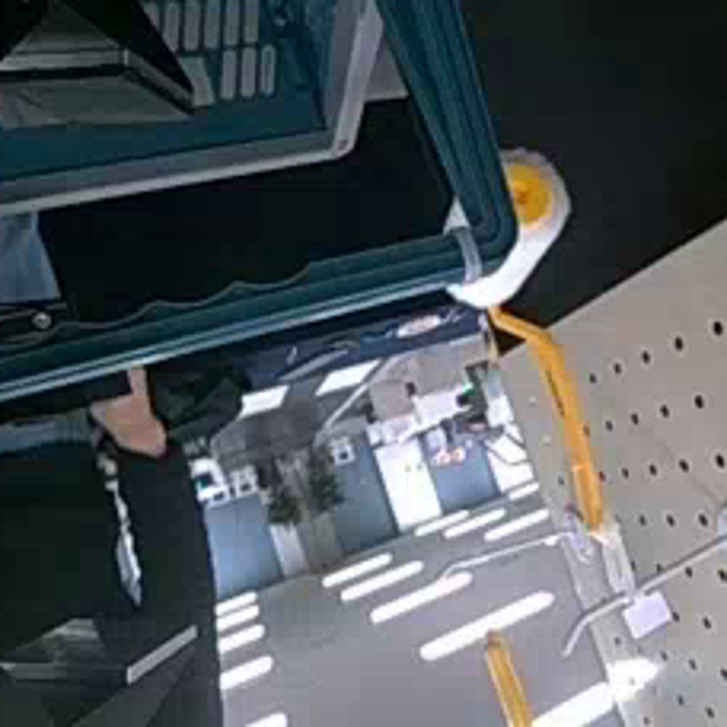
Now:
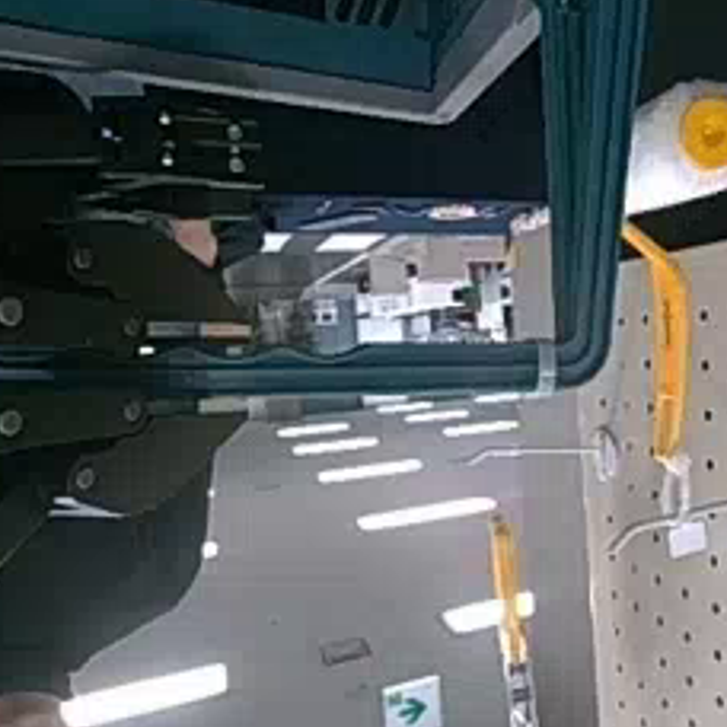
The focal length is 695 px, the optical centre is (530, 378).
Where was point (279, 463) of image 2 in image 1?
[330, 612]
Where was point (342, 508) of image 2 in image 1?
[401, 643]
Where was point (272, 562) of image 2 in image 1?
[339, 721]
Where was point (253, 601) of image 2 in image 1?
out of view
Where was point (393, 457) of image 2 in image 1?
[441, 577]
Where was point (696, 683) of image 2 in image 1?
out of view
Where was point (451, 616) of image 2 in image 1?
out of view
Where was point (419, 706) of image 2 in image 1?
out of view
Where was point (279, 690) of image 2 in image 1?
out of view
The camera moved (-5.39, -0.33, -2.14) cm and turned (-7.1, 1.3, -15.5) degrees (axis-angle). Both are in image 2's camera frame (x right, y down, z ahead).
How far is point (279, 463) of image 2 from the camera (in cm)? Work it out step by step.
Match in image 1: (330, 612)
Lens distortion: small
With the camera's turn undone = (330, 612) rotated by (7.1, -1.3, 15.5) degrees = (276, 460)
Shift in x = 276 - 279 = -3 px, too small to triangulate
Depth ≈ 396.9 cm
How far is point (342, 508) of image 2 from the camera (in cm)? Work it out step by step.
Match in image 1: (401, 643)
Lens distortion: small
With the camera's turn undone = (401, 643) rotated by (7.1, -1.3, 15.5) degrees = (337, 506)
Shift in x = 337 - 342 = -5 px, too small to triangulate
Depth ≈ 388.5 cm
